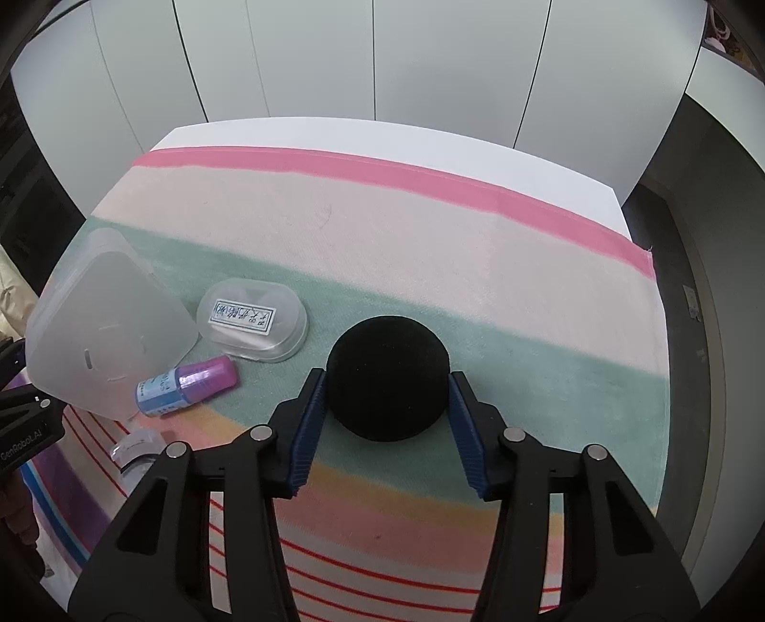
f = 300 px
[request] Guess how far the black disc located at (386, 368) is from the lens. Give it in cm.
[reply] I'd say 11.6 cm.
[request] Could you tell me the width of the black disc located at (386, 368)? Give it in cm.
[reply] I'd estimate 5.0 cm.
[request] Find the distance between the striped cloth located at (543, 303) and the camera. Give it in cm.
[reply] Somewhere near 14.7 cm.
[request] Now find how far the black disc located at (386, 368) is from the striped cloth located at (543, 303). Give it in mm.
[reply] Roughly 96 mm.
